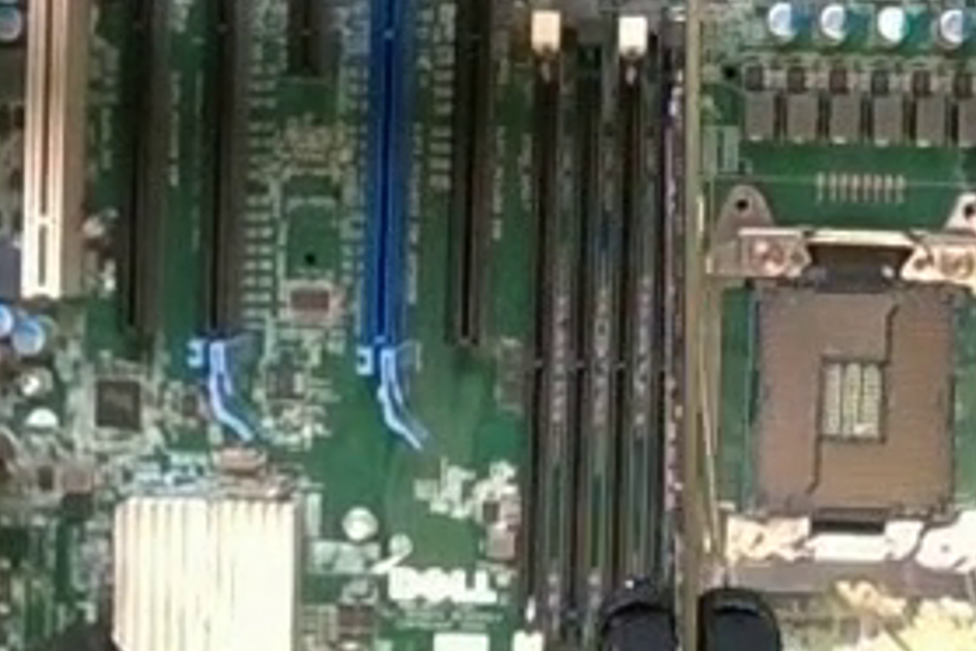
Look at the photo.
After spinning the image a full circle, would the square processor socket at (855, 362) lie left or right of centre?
right
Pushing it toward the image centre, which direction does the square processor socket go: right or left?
left
